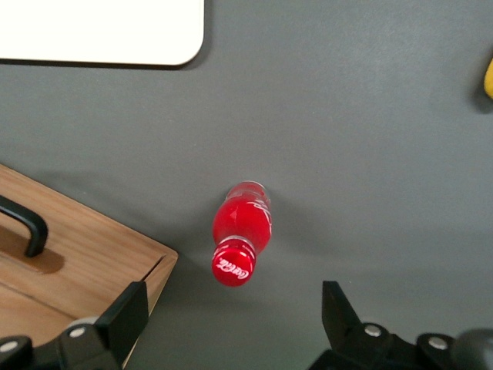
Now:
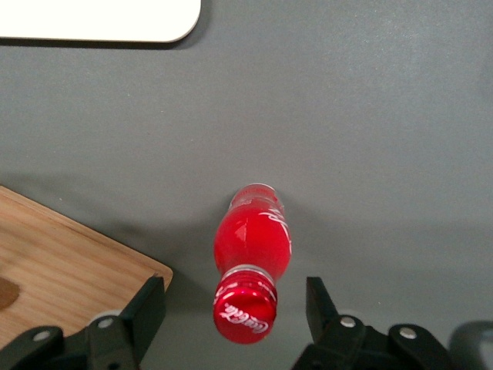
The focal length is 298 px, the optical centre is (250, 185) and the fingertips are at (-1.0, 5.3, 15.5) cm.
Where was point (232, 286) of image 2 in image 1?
[224, 247]
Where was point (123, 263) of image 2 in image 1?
[137, 245]
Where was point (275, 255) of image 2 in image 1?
[257, 233]
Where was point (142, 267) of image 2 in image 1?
[153, 249]
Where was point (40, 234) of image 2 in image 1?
[72, 220]
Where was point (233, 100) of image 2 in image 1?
[229, 112]
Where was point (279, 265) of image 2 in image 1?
[260, 240]
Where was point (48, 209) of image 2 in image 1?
[73, 200]
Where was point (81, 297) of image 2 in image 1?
[109, 268]
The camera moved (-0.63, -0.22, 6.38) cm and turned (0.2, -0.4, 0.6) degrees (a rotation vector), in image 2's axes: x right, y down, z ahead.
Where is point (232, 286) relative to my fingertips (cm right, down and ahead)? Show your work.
Same point in image 1: (224, 247)
Lens distortion: small
Without the rotation = (224, 247) rotated by (-0.2, 0.4, -0.6) degrees = (227, 248)
Parallax in y = 248 - 286 = -38 px
Pixels from centre = 248 - 185 = 63 px
Depth = (focal length · move down - pixels from centre · move ahead) / parallax = (298 · (-0.22) - 63 · 6.38) / (-38) = (-65.56 - 401.94) / (-38) = -467.5 / (-38) = 12.3 cm
Right of the camera = (x - centre x) · depth / focal length = (232 - 250) · 12.3 / 298 = -0.7 cm
Down from the camera = (y - centre y) · depth / focal length = (286 - 185) · 12.3 / 298 = 4.2 cm
From the fingertips = (right, down, depth) - fingertips = (-0.7, 4.2, 12.3) - (-1.0, 5.3, 15.5) = (0.3, -1.1, -3.2) cm
Would closing now pinch that exact spot? maybe
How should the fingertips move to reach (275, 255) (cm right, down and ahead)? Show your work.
Same point in image 1: (257, 233)
Lens distortion: small
Without the rotation = (257, 233) rotated by (-0.2, 0.4, -0.6) degrees = (260, 234)
Parallax in y = 234 - 255 = -21 px
Pixels from centre = 234 - 185 = 49 px
Depth = (focal length · move down - pixels from centre · move ahead) / parallax = (298 · (-0.22) - 49 · 6.38) / (-21) = (-65.56 - 312.62) / (-21) = -378.18 / (-21) = 18.0 cm
Right of the camera = (x - centre x) · depth / focal length = (275 - 250) · 18.0 / 298 = 1.5 cm
Down from the camera = (y - centre y) · depth / focal length = (255 - 185) · 18.0 / 298 = 4.2 cm
From the fingertips = (right, down, depth) - fingertips = (1.5, 4.2, 18.0) - (-1.0, 5.3, 15.5) = (2.5, -1.1, 2.5) cm
Would closing now pinch that exact spot? no
